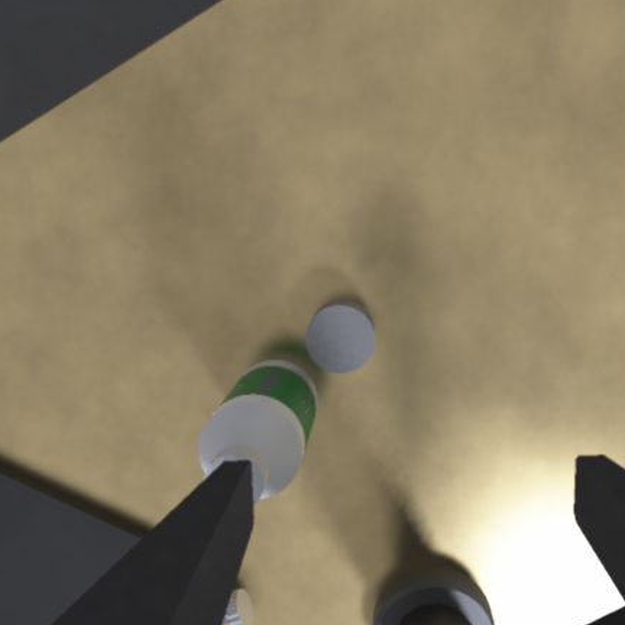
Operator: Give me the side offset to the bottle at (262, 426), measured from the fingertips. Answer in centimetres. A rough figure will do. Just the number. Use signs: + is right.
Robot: -7
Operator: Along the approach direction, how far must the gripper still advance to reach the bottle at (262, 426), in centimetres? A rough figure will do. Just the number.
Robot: 19
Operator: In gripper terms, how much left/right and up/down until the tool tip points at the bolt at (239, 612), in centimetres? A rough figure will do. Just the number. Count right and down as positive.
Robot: -10, +22
